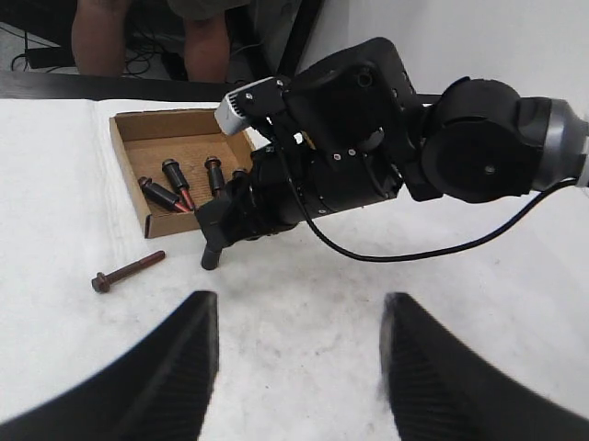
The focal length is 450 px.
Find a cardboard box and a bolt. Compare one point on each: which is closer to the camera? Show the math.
Cardboard box: pixel (148, 138), depth ≈ 57.2 cm
Bolt: pixel (101, 284), depth ≈ 42.0 cm
Depths: 42.0 < 57.2
Closer to the camera: bolt
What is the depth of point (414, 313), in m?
0.101
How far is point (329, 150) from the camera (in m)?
0.318
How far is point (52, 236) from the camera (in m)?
0.451
